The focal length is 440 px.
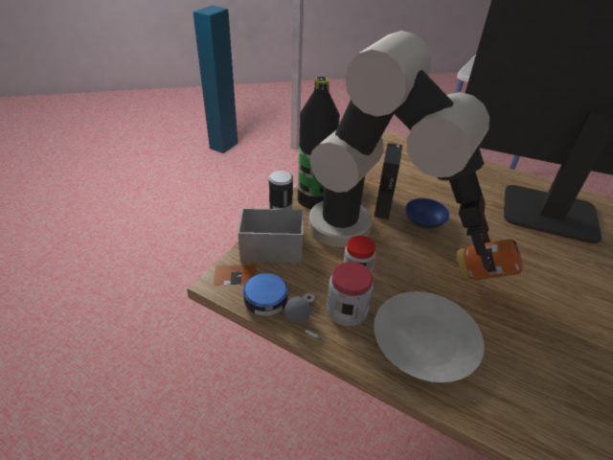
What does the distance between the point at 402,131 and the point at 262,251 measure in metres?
1.992

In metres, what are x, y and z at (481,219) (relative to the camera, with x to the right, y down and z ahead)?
(0.312, -0.018, 0.787)

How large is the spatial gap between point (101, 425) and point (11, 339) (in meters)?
0.491

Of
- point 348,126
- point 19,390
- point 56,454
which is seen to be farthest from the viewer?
point 19,390

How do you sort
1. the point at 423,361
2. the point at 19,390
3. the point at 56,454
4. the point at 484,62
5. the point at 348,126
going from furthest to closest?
the point at 19,390 > the point at 56,454 > the point at 484,62 > the point at 348,126 > the point at 423,361

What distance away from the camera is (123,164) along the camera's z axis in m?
2.303

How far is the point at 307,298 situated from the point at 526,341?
0.414 m

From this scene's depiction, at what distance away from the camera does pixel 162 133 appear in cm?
255.7

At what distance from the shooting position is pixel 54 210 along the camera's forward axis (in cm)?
200.2

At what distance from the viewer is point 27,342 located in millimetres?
1479

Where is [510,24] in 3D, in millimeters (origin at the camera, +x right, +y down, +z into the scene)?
(410, -414, 889)

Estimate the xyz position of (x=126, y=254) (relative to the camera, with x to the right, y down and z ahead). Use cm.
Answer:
(-73.7, 10.0, 180.8)

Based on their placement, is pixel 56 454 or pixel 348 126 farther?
pixel 56 454

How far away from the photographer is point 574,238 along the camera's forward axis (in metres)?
1.036

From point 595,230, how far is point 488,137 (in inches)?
13.41

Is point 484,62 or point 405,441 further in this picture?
point 405,441

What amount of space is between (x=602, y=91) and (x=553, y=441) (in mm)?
688

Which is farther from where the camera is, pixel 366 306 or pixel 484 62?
pixel 484 62

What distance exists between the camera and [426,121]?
2.375 feet

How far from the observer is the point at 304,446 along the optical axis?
125.8 cm

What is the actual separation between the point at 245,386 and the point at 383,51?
42.82 inches

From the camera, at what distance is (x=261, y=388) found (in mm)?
1386

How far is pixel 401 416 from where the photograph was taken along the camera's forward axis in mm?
1335
